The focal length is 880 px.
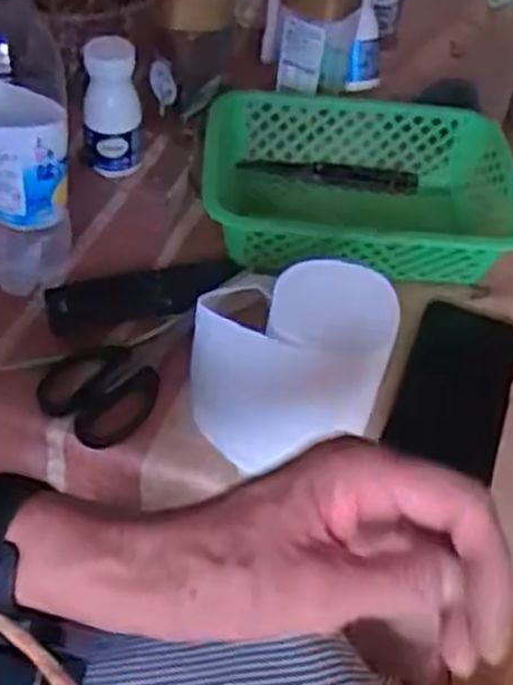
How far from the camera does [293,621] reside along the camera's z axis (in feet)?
0.993

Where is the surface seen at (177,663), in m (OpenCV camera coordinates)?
(-0.040, 0.163, 0.441)

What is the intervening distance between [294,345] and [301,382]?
0.023m

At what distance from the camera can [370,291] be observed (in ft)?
1.649

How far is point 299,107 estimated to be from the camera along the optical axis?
75.6 cm

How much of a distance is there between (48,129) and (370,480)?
35.5 centimetres

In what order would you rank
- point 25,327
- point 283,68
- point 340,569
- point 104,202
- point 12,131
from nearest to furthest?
point 340,569 → point 12,131 → point 25,327 → point 104,202 → point 283,68

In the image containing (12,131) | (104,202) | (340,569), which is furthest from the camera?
(104,202)

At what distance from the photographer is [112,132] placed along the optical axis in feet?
2.356

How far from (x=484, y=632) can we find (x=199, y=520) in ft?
0.350

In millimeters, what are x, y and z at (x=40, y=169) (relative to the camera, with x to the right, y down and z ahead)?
(-142, -114, 577)

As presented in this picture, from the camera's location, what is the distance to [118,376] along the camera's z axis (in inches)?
23.22

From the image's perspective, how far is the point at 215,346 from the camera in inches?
19.67

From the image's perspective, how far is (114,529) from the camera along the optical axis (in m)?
0.326

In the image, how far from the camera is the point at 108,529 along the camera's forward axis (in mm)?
327

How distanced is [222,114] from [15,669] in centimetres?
53.0

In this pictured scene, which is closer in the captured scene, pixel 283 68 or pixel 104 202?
pixel 104 202

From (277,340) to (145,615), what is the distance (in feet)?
0.649

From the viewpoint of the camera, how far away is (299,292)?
1.641 ft

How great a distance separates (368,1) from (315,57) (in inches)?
5.87

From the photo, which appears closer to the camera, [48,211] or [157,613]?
[157,613]

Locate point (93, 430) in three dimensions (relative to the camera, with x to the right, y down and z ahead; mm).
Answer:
(-107, 57, 571)

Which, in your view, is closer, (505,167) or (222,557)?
(222,557)
